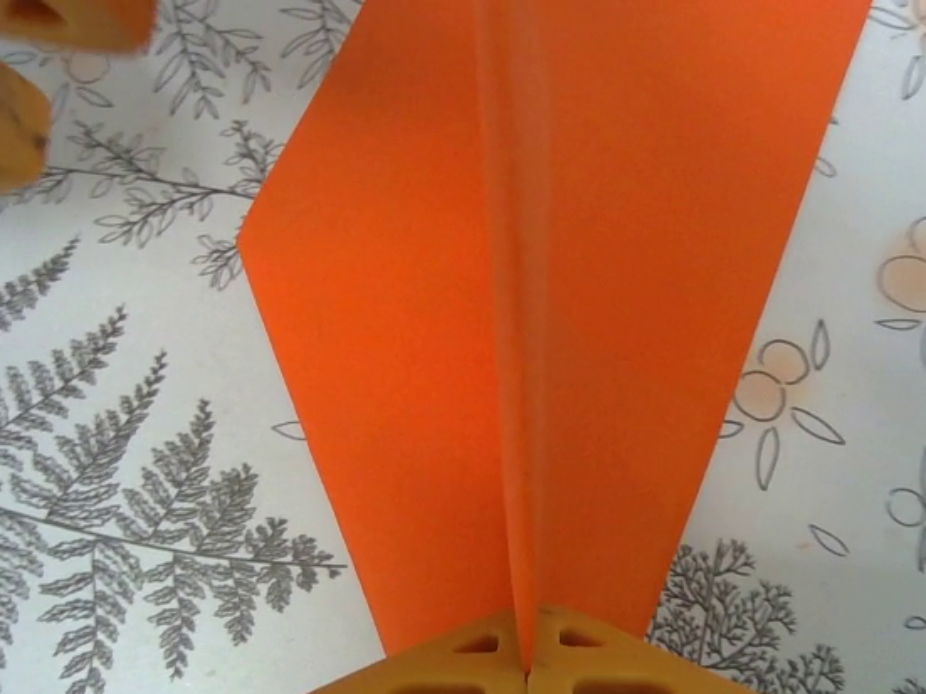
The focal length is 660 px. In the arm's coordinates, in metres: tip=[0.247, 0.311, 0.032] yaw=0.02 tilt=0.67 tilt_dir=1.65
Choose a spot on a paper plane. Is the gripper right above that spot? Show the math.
Paper plane: at (541, 286)
Going straight down, the gripper lands at: (533, 626)
Offset right in the picture ~ 0.002 m
Offset up in the picture ~ 0.059 m
Picture right, in the arm's axes = (cos(yaw), sin(yaw)) = (cos(0.02), sin(0.02)) = (1.000, 0.020)
Picture up, in the arm's axes = (-sin(yaw), cos(yaw)) = (-0.020, 1.000)
Move = offset right * picture right + offset up * picture up = 0.002 * (1.000, 0.020) + 0.059 * (-0.020, 1.000) = (0.001, 0.059) m
New position = tip + move = (0.247, 0.311) + (0.001, 0.059) = (0.248, 0.370) m
Length of the move = sqrt(0.001**2 + 0.059**2) = 0.059 m
Lined up (within 0.02 m)? 0.059 >= 0.02, so no
